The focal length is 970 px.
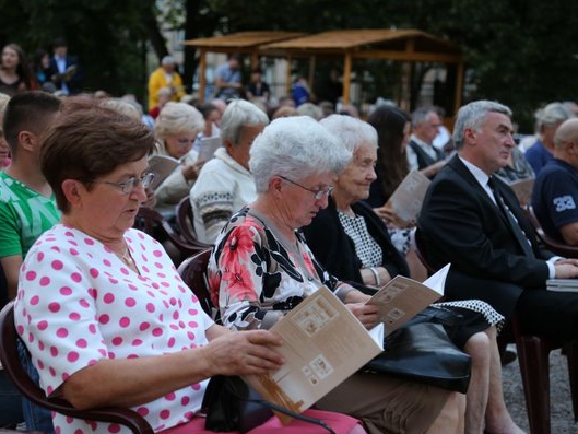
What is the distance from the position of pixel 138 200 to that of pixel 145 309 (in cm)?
32

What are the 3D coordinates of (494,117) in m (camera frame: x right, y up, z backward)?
(1.12, 0.54, -5.27)

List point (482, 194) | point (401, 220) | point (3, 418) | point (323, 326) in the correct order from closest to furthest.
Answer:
point (323, 326)
point (3, 418)
point (482, 194)
point (401, 220)

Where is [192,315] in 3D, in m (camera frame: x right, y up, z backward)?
(-0.29, -0.29, -2.89)

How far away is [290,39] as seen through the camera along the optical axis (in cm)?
2241

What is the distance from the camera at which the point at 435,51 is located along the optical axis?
69.2 feet

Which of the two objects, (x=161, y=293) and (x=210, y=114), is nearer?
(x=161, y=293)

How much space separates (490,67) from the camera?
21029 millimetres

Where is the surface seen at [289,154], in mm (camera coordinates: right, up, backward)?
(0, 226, -3510)

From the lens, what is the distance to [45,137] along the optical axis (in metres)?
2.69

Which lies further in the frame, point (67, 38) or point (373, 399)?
point (67, 38)

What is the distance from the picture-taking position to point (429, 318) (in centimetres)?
353

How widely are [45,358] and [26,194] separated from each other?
1.47 m

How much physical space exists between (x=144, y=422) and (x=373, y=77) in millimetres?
21117

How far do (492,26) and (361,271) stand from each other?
1773 centimetres

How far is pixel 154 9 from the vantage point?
2926cm

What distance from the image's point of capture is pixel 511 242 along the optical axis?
195 inches

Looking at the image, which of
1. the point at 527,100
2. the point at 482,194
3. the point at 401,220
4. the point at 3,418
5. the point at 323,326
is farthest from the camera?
the point at 527,100

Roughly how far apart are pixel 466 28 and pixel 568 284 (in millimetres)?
18152

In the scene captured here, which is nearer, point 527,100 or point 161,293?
point 161,293

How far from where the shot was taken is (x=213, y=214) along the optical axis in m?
5.45

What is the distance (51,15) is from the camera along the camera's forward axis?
959 inches

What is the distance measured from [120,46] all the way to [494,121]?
2309 centimetres
